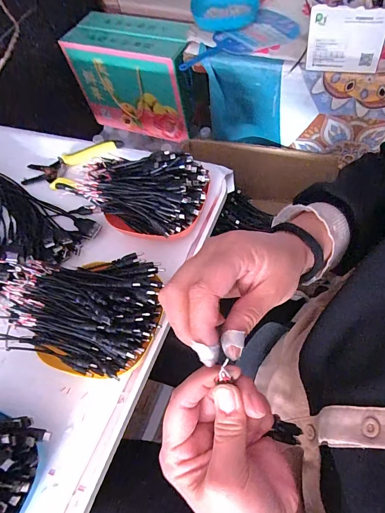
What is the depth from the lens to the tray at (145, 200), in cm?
44.8
